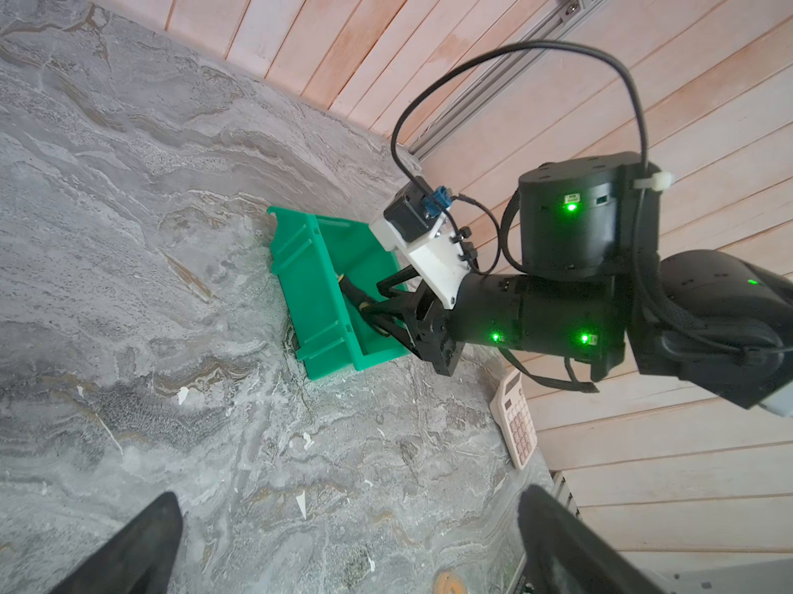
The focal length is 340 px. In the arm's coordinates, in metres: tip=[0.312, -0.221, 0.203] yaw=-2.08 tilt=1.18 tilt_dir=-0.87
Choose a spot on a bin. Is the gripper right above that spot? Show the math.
Bin: at (315, 294)
Going straight down, the gripper lands at: (150, 534)
Offset right in the image ≈ 0.077 m
Offset up in the image ≈ 0.180 m
Image right, in the arm's axes = (cos(yaw), sin(yaw)) = (cos(-2.08), sin(-2.08)) = (-0.487, -0.873)
Image up, in the arm's axes = (-sin(yaw), cos(yaw)) = (0.873, -0.487)
Move = offset right · image right + offset up · image up = 0.077 · (-0.487, -0.873) + 0.180 · (0.873, -0.487) = (0.120, -0.155) m
Goal = tip + move = (0.312, -0.221) + (0.120, -0.155) = (0.432, -0.376) m
Length of the move = √(0.120² + (-0.155)²) = 0.196 m
Lined up (within 0.02 m)? 0.196 ≥ 0.02, so no
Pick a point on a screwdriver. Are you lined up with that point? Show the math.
Screwdriver: at (355, 298)
Going straight down, the gripper lands at: (150, 534)
Offset right in the image ≈ 0.124 m
Offset up in the image ≈ 0.196 m
Image right, in the arm's axes = (cos(yaw), sin(yaw)) = (cos(-2.08), sin(-2.08)) = (-0.487, -0.873)
Image up, in the arm's axes = (-sin(yaw), cos(yaw)) = (0.873, -0.487)
Move = offset right · image right + offset up · image up = 0.124 · (-0.487, -0.873) + 0.196 · (0.873, -0.487) = (0.111, -0.204) m
Goal = tip + move = (0.312, -0.221) + (0.111, -0.204) = (0.423, -0.425) m
Length of the move = √(0.111² + (-0.204)²) = 0.232 m
Lined up (within 0.02 m)? 0.232 ≥ 0.02, so no
